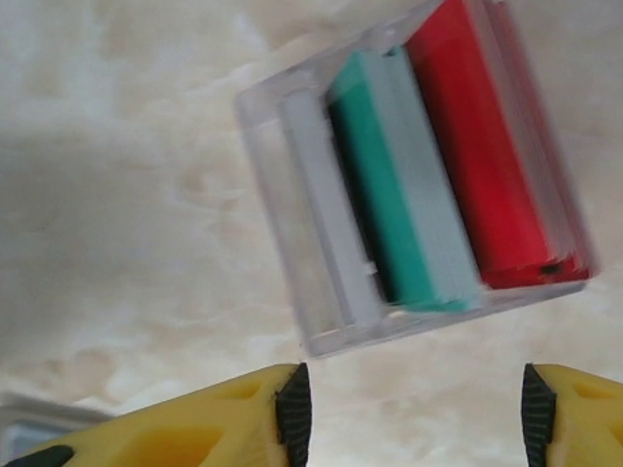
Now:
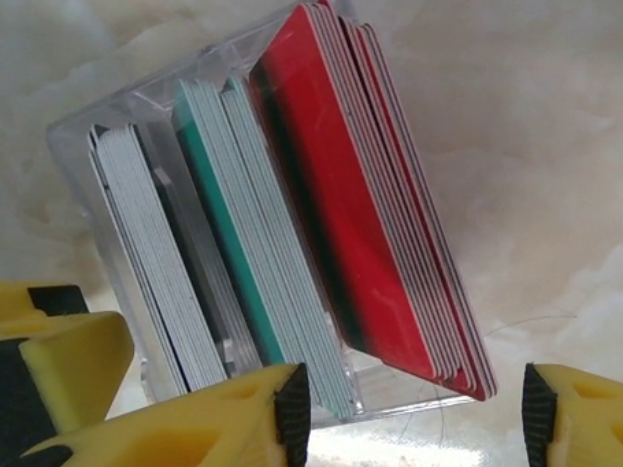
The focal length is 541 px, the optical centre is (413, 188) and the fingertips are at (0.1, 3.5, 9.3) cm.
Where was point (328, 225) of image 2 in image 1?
[466, 163]
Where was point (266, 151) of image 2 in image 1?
[419, 103]
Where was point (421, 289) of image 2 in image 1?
[544, 200]
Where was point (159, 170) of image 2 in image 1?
[327, 124]
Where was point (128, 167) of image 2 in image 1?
[306, 118]
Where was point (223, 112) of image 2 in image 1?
[387, 73]
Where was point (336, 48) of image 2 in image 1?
[480, 19]
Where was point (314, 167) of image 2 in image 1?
[456, 116]
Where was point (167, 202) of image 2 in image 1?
[332, 148]
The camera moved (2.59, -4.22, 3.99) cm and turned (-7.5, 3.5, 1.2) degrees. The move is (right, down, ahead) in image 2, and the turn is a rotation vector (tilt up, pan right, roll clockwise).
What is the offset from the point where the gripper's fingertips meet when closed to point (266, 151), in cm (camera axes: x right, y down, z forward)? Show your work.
Same point in image 1: (419, 103)
Lens distortion: small
With the camera's turn undone = (419, 103) rotated by (7.5, -3.5, -1.2) degrees = (383, 29)
Shift in y = 29 - 151 = -122 px
Pixels from centre = 29 - 188 = -159 px
Depth = (focal length * move down - pixels from centre * move ahead) / shift = (541 * (-4.22) - (-159) * 3.99) / (-122) = (-2283.02 - (-634.41)) / (-122) = -1648.61 / (-122) = 13.5 cm
Right of the camera = (x - centre x) * depth / focal length = (266 - 413) * 13.5 / 541 = -3.7 cm
Down from the camera = (y - centre y) * depth / focal length = (151 - 188) * 13.5 / 541 = -0.9 cm
Offset = (right, down, depth) - fingertips = (-3.7, -0.9, 13.5) - (0.1, 3.5, 9.3) = (-3.8, -4.4, 4.2) cm
Between the fingers? no
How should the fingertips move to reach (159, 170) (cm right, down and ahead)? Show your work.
Same point in image 1: (327, 124)
Lens distortion: small
With the camera's turn undone = (327, 124) rotated by (7.5, -3.5, -1.2) degrees = (288, 52)
Shift in x = 288 - 159 = 129 px
Pixels from centre = 288 - 413 = -125 px
Depth = (focal length * move right - pixels from centre * move ahead) / shift = (541 * 2.59 - (-125) * 3.99) / 129 = (1401.19 - (-498.75)) / 129 = 1899.94 / 129 = 14.7 cm
Right of the camera = (x - centre x) * depth / focal length = (159 - 413) * 14.7 / 541 = -6.9 cm
Down from the camera = (y - centre y) * depth / focal length = (170 - 188) * 14.7 / 541 = -0.5 cm
Offset = (right, down, depth) - fingertips = (-6.9, -0.5, 14.7) - (0.1, 3.5, 9.3) = (-7.0, -4.0, 5.4) cm
Between the fingers? no
